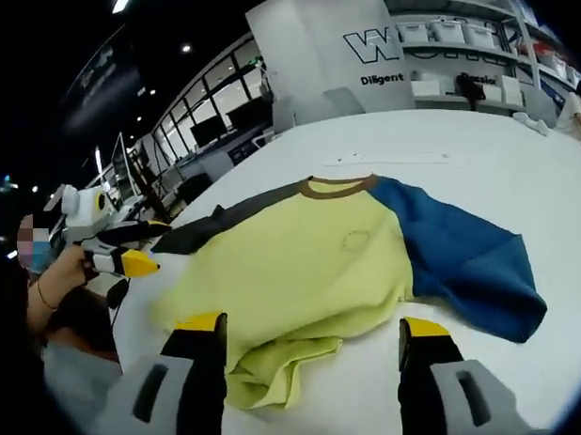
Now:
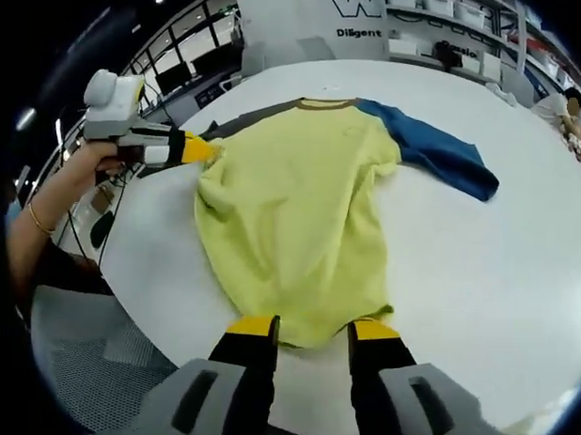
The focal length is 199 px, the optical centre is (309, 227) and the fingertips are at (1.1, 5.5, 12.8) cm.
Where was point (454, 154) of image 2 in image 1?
[490, 278]
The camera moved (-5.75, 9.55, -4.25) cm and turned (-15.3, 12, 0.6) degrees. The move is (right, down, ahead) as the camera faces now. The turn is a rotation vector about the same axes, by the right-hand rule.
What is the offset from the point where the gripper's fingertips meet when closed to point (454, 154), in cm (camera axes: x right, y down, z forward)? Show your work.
Match in image 1: (490, 278)
Lens distortion: too large to triangulate
Depth by eye ≈ 18.3 cm
Right of the camera ≈ 17.8 cm
Down from the camera ≈ -9.0 cm
From the fingertips = (right, down, depth) - fingertips = (17.8, -9.0, 18.3) - (1.1, 5.5, 12.8) = (16.7, -14.5, 5.5) cm
Between the fingers? no
